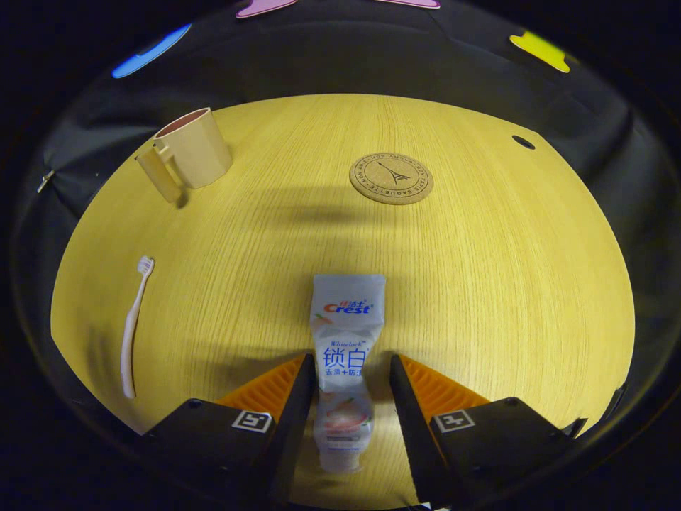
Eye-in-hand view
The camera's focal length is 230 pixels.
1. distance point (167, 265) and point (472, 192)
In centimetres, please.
That's roughly 33.3 cm.
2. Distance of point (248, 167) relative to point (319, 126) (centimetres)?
Best guess: 13.6 cm.
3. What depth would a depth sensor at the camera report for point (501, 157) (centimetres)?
Estimated at 25.8 cm.
